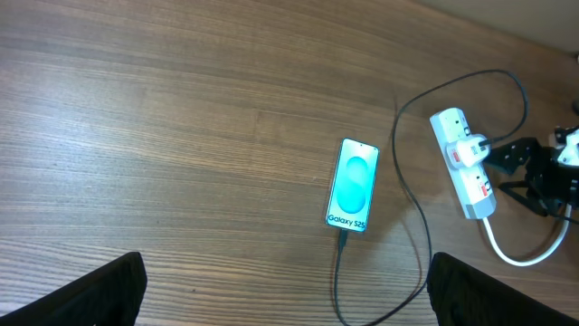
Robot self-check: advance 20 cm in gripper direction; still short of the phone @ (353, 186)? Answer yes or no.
Yes
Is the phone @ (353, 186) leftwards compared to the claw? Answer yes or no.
No
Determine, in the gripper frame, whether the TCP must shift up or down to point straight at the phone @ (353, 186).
Down
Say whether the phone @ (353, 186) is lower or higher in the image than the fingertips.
Higher
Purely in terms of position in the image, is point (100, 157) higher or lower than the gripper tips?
Higher
